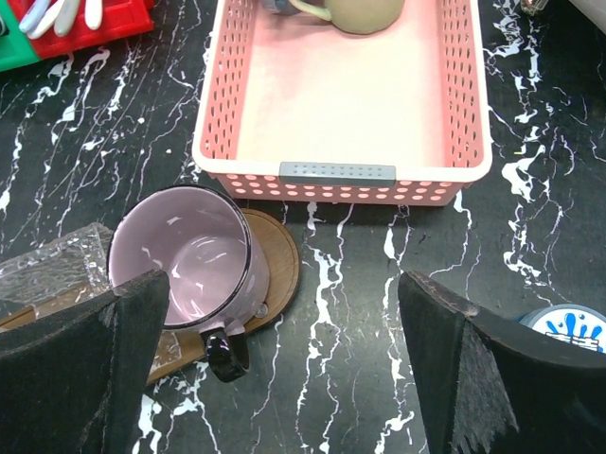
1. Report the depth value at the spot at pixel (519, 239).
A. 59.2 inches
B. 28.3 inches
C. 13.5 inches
C
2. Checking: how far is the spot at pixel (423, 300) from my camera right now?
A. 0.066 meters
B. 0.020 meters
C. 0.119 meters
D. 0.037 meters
C
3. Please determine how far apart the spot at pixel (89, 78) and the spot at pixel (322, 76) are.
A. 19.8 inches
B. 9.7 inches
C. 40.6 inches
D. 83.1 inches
B
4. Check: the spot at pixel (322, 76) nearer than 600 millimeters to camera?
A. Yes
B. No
A
